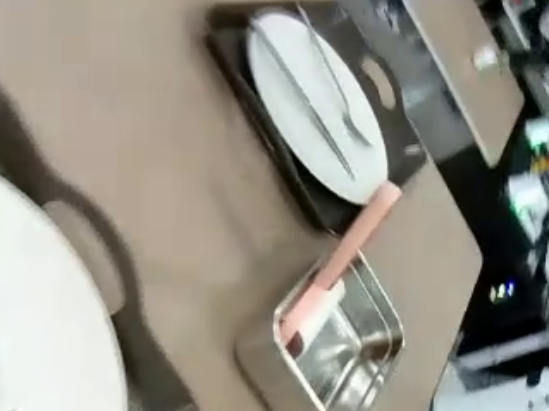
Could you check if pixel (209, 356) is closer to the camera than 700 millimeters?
Yes

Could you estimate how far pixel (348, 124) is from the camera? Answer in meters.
Roughly 0.799 meters

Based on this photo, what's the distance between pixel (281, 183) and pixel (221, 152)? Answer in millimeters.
Roughly 85 millimeters

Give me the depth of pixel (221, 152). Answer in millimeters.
Roughly 595 millimeters

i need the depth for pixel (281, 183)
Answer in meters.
Roughly 0.650 meters

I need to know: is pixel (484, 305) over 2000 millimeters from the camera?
Yes

